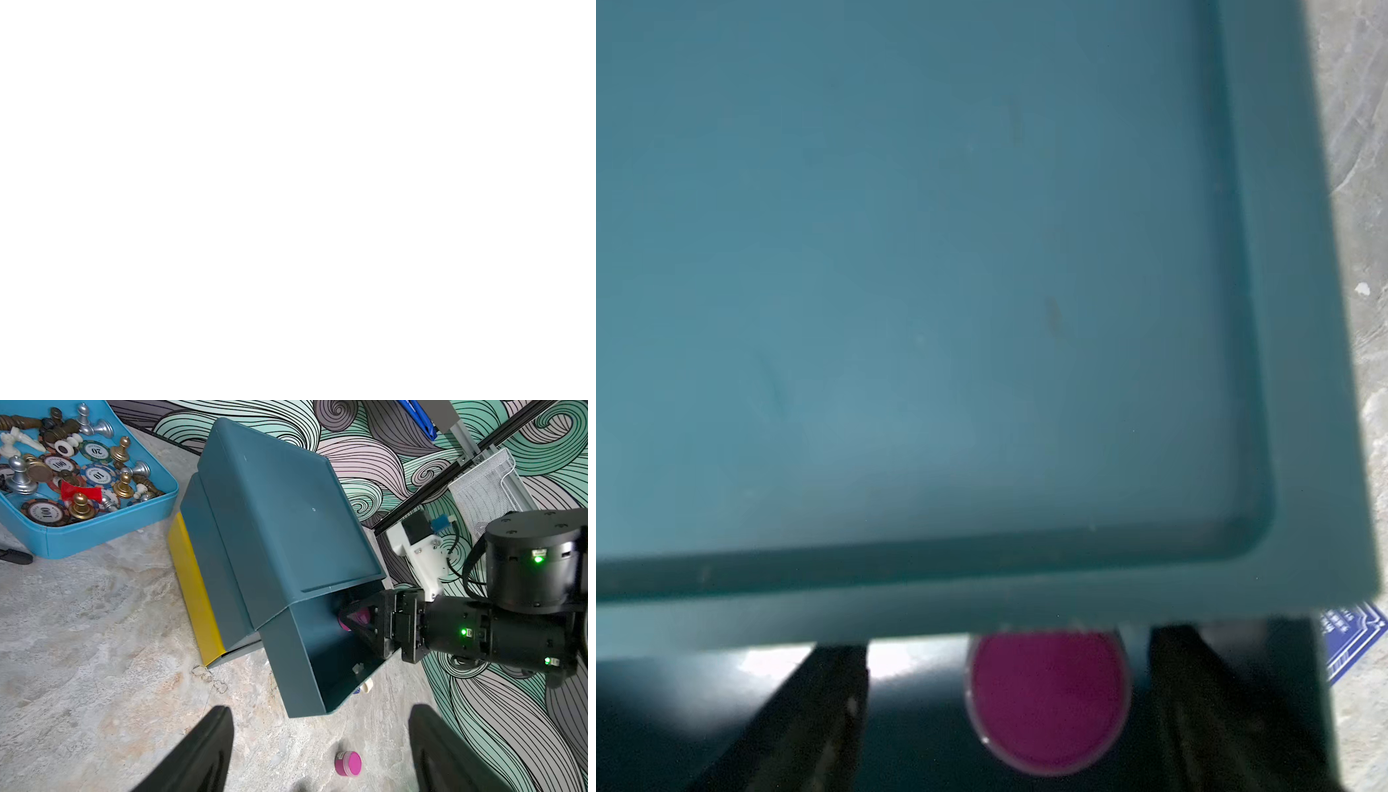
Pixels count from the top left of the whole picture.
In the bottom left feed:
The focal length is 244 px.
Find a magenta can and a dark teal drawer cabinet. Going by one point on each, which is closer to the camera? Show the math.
Magenta can: pixel (348, 763), depth ~ 40.0 cm
Dark teal drawer cabinet: pixel (278, 508), depth ~ 25.0 cm
Comparison: 25.0 < 40.0
Answer: dark teal drawer cabinet
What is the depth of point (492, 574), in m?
0.20
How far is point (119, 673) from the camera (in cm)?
28.9
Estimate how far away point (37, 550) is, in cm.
27.9
